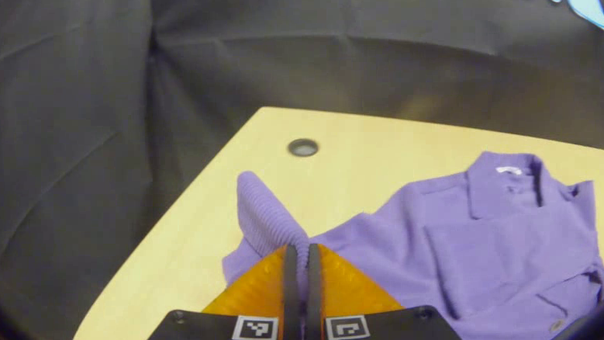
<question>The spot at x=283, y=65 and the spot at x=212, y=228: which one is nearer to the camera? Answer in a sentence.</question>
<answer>Looking at the spot at x=283, y=65 and the spot at x=212, y=228, what sits nearer the lens is the spot at x=212, y=228.</answer>
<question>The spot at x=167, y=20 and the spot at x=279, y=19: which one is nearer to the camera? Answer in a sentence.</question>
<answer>Looking at the spot at x=167, y=20 and the spot at x=279, y=19, what sits nearer the lens is the spot at x=279, y=19.</answer>
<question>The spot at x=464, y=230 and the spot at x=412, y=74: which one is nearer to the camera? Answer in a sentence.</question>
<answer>Looking at the spot at x=464, y=230 and the spot at x=412, y=74, what sits nearer the lens is the spot at x=464, y=230.</answer>
